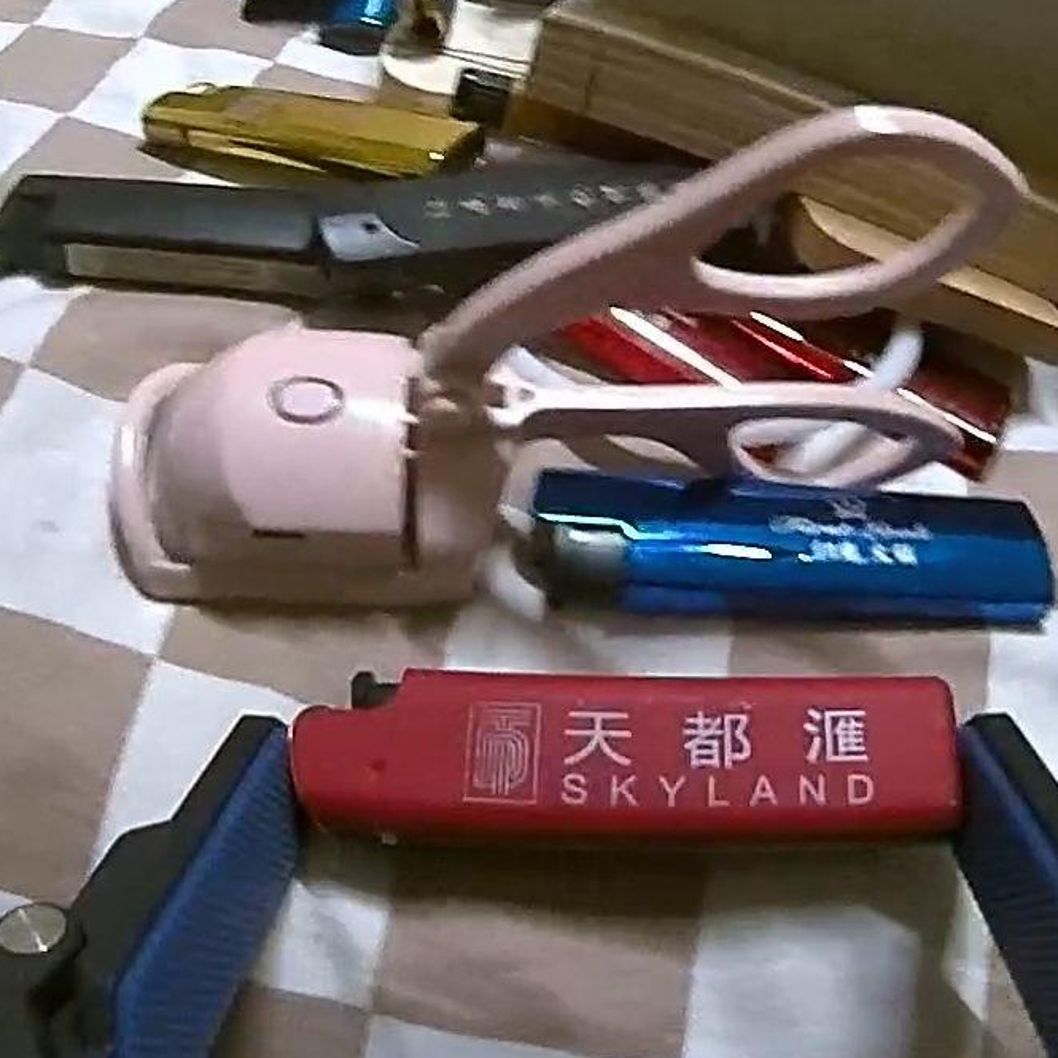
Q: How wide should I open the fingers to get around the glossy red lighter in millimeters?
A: 19mm.
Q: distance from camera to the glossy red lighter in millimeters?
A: 106mm.
